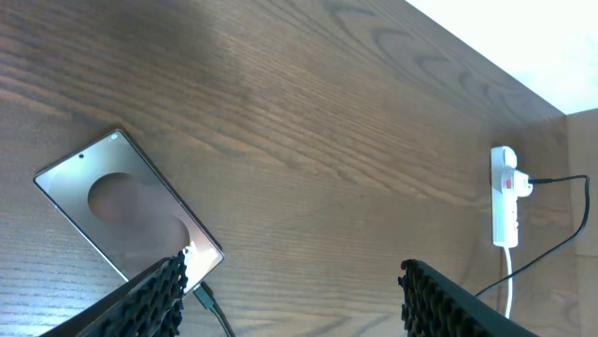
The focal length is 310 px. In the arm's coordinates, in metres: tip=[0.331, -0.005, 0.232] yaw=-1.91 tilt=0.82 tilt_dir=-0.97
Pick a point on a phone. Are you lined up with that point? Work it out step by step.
Phone: at (126, 206)
Going straight down, the gripper lands at: (167, 238)
Gap right in the picture ≈ -0.037 m
Gap up in the picture ≈ 0.029 m
Picture right, in the arm's axes = (cos(yaw), sin(yaw)) = (cos(-1.91), sin(-1.91)) = (-0.333, -0.943)
Picture up, in the arm's axes = (-sin(yaw), cos(yaw)) = (0.943, -0.333)
Move = gap right × picture right + gap up × picture up = -0.037 × (-0.333, -0.943) + 0.029 × (0.943, -0.333) = (0.040, 0.025) m
Goal = tip + move = (0.331, -0.005) + (0.040, 0.025) = (0.371, 0.020) m
Length of the move = √(0.040² + 0.025²) = 0.047 m
Lined up (within 0.02 m)? 0.047 ≥ 0.02, so no
